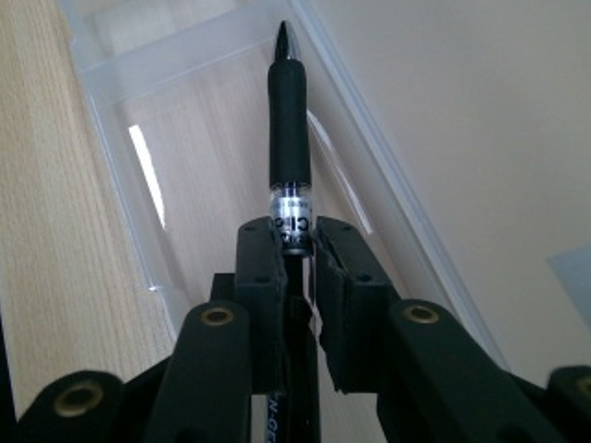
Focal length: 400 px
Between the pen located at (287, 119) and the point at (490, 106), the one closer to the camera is the pen located at (287, 119).
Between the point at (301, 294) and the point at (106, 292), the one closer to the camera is the point at (301, 294).
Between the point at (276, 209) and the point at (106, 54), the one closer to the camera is the point at (276, 209).
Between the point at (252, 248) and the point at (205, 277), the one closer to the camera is the point at (252, 248).
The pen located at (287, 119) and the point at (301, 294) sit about 1.8 inches from each other.
